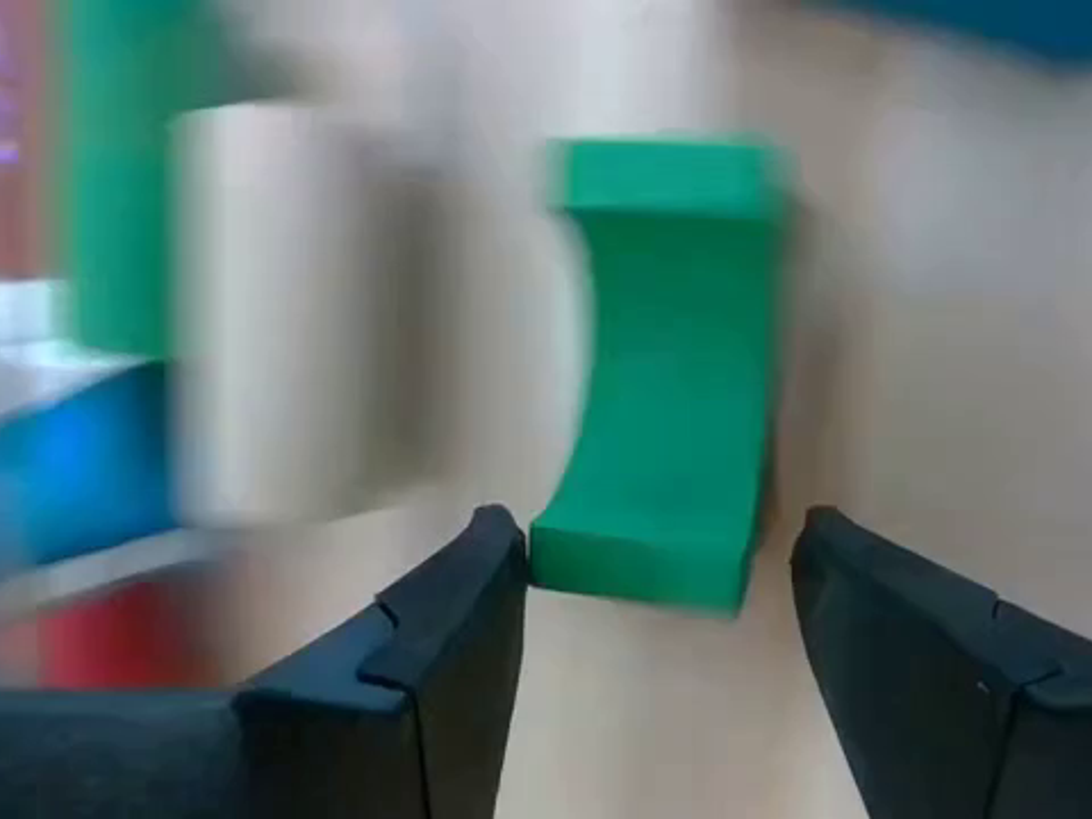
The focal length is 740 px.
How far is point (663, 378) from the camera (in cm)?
10.7
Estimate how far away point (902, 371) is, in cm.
11.3
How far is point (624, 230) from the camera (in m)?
0.100
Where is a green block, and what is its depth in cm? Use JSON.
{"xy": [676, 205], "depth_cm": 9.5}
